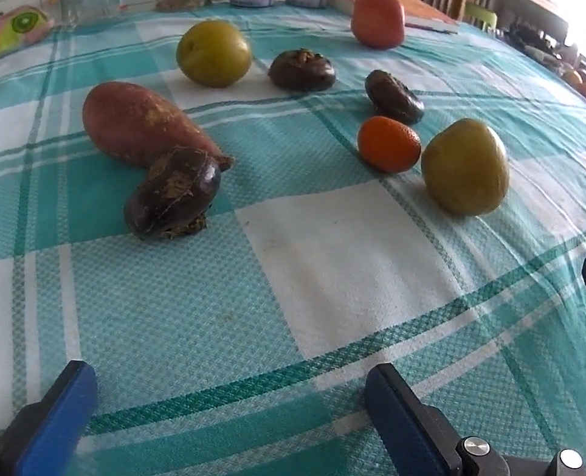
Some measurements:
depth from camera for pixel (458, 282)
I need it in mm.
152 mm.

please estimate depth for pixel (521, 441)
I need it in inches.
4.1 in.

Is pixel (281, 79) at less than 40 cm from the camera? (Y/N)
Y.

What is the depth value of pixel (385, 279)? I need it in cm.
14.7 cm.

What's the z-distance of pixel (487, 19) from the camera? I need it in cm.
172.9 cm.

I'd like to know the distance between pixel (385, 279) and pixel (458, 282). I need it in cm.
3.6 cm.

